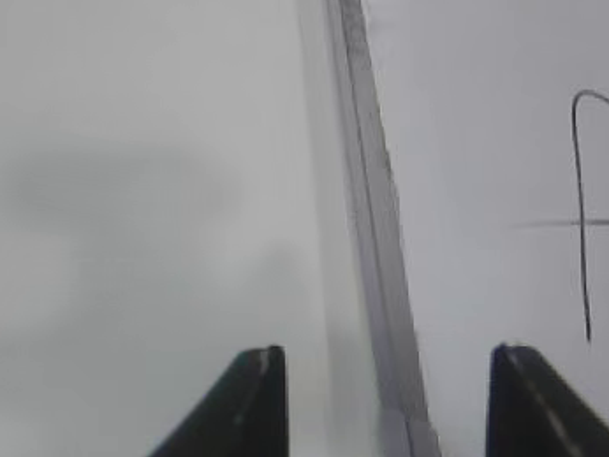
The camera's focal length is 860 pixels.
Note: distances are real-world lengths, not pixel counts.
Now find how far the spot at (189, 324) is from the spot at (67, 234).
7 cm
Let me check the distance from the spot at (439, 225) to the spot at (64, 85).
20 cm
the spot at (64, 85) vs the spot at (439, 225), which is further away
the spot at (64, 85)
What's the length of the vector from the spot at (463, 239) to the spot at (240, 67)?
15 cm
